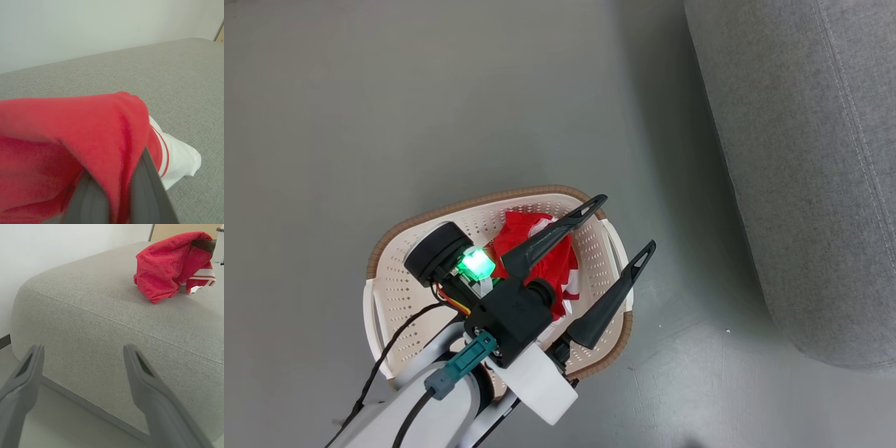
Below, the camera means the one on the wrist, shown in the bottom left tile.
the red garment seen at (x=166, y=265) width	4.2 in.
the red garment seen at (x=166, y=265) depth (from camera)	15.7 in.
